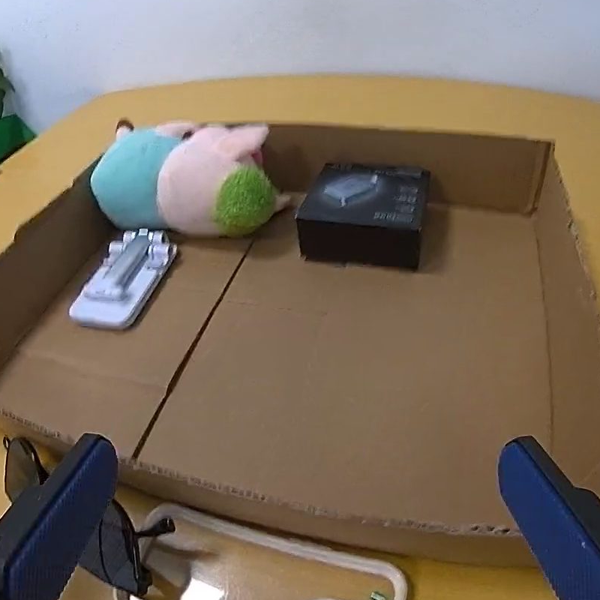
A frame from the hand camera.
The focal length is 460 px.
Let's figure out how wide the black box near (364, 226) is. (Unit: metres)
roughly 0.100 m
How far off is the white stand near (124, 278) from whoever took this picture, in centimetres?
roughly 36.6 cm
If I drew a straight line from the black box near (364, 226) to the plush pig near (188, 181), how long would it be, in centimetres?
roughly 15.4 cm
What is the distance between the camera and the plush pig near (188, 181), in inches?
roughly 14.7 in
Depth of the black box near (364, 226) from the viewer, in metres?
roughly 0.351 m
